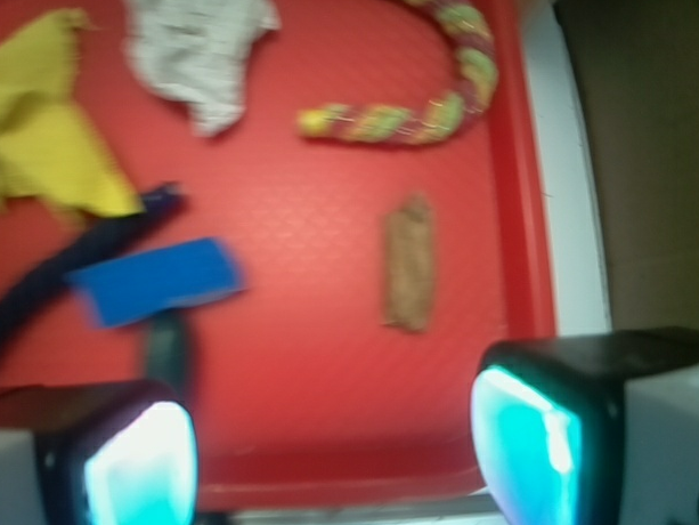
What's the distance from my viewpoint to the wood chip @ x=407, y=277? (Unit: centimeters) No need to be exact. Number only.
18
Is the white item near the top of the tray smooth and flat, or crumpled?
Crumpled
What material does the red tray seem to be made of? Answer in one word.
Plastic
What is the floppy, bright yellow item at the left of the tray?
A piece of cloth
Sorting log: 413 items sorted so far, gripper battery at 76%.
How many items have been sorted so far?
So far, 413 items have been sorted.
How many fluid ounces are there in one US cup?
There are 8 US fluid ounces in one US cup.
